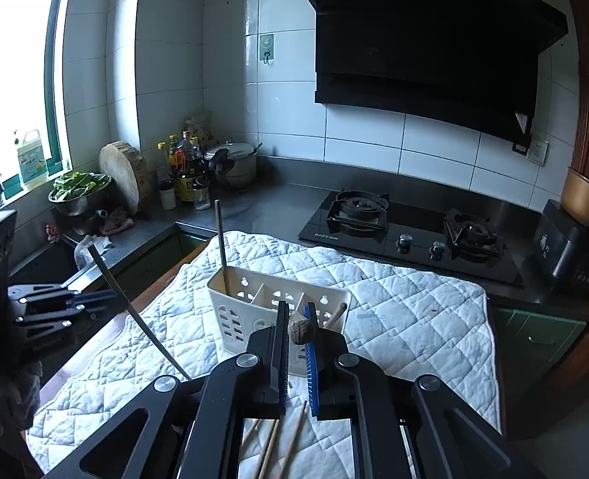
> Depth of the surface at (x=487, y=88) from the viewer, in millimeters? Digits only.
643
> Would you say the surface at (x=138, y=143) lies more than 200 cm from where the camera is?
No
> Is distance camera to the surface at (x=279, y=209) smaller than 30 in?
No
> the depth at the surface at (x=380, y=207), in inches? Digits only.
34.0
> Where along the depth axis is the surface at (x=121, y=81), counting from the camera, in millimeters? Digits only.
786
